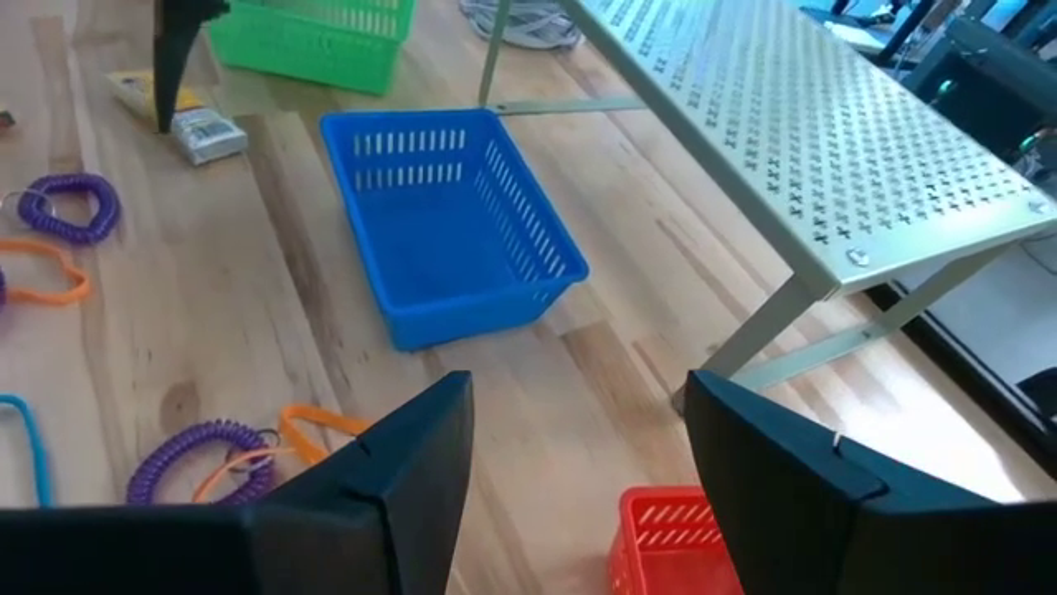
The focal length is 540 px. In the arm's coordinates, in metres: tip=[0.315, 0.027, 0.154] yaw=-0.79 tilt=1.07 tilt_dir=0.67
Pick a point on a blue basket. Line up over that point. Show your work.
Blue basket: at (446, 215)
Going straight down, the gripper lands at: (487, 580)
Gap right in the image ≈ -0.043 m
Gap up in the image ≈ 0.225 m
Image right, in the arm's axes = (cos(yaw), sin(yaw)) = (cos(-0.79), sin(-0.79)) = (0.704, -0.710)
Image up, in the arm's axes = (-sin(yaw), cos(yaw)) = (0.710, 0.704)
Move = gap right · image right + gap up · image up = -0.043 · (0.704, -0.710) + 0.225 · (0.710, 0.704) = (0.129, 0.189) m
New position = tip + move = (0.315, 0.027) + (0.129, 0.189) = (0.444, 0.216) m
Length of the move = √(0.129² + 0.189²) = 0.229 m
Lined up before the move (within 0.02 m)? 0.229 ≥ 0.02, so no
